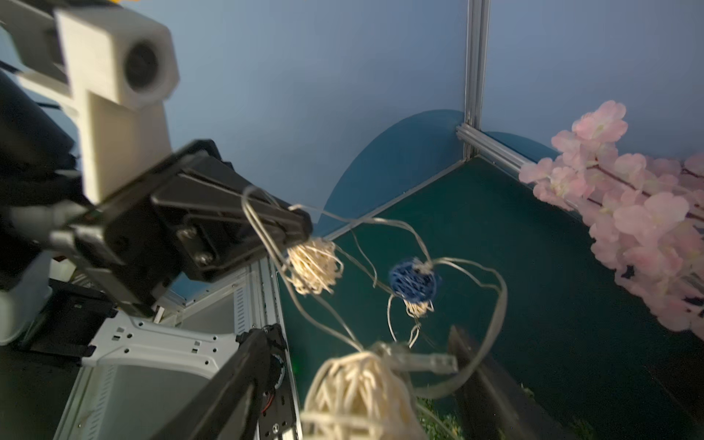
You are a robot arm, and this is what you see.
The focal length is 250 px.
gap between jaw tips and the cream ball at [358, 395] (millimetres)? Something like 21 mm.
